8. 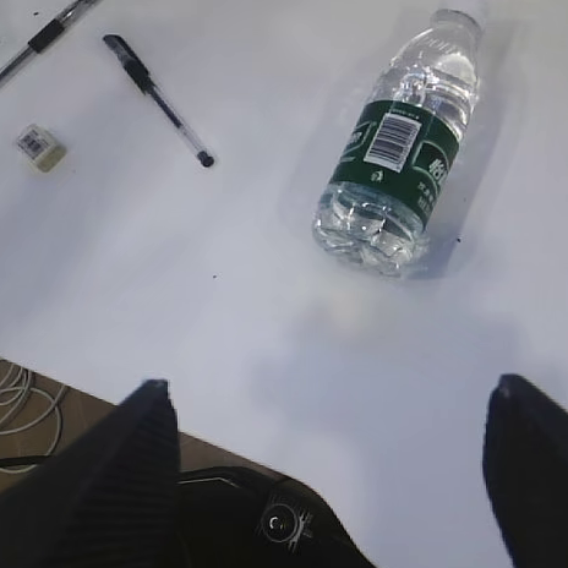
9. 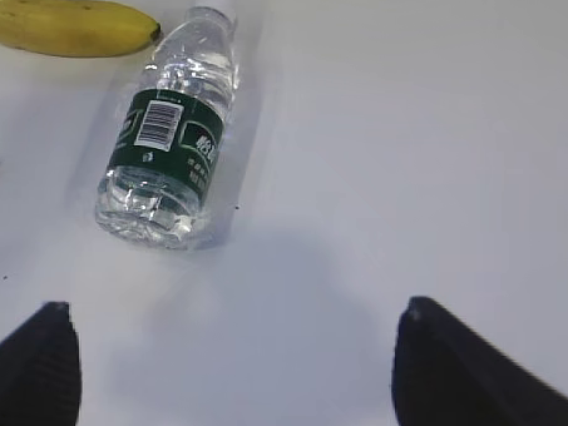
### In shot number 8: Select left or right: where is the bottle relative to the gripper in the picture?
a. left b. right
b

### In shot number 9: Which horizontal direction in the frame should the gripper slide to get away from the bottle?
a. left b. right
b

